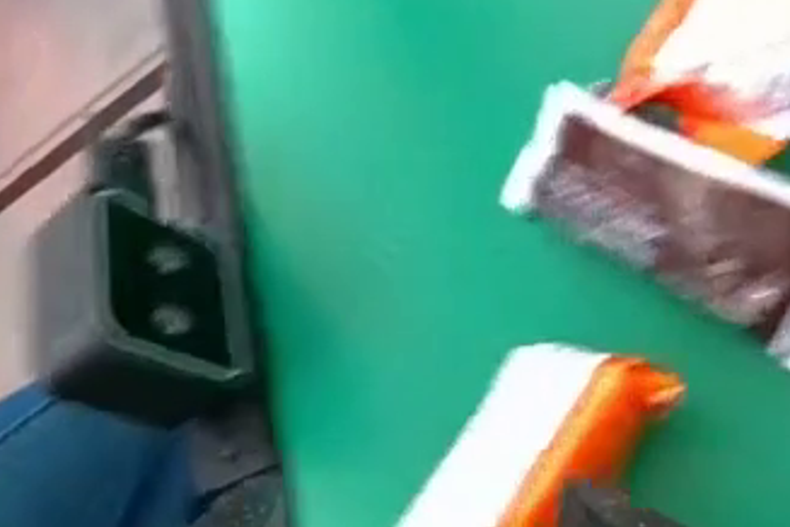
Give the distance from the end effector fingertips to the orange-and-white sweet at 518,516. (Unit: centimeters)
2.7 centimeters

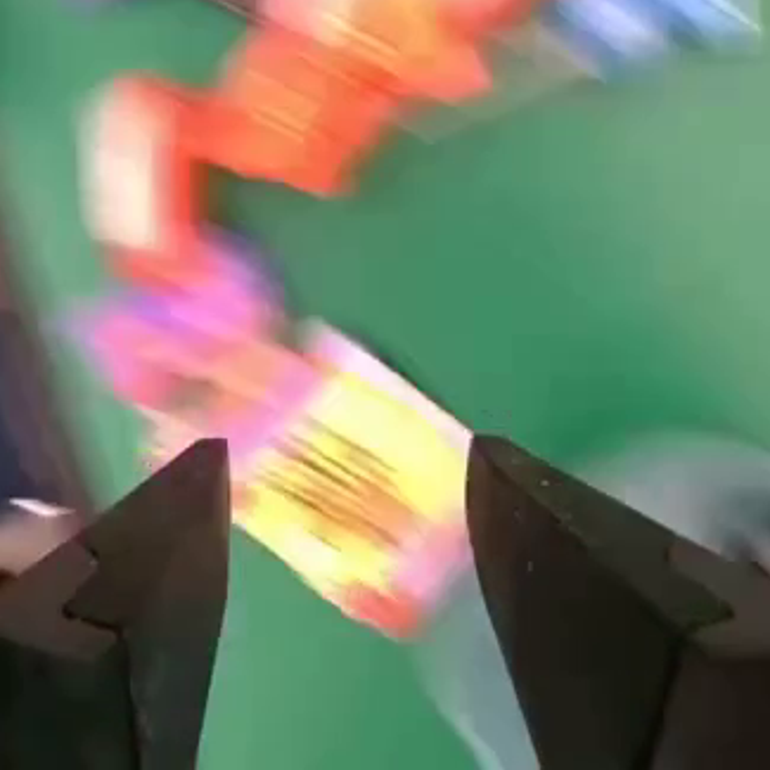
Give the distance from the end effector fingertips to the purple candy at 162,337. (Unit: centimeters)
15.5 centimeters

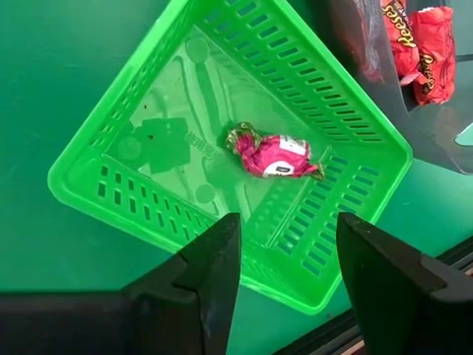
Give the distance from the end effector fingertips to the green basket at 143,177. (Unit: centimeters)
9.6 centimeters

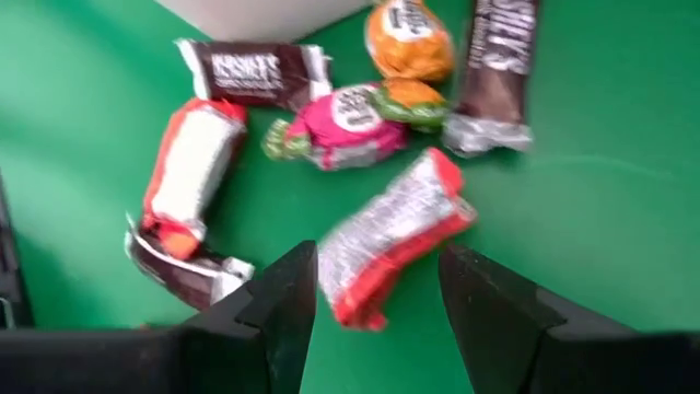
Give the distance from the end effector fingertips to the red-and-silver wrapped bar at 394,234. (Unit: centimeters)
0.9 centimeters

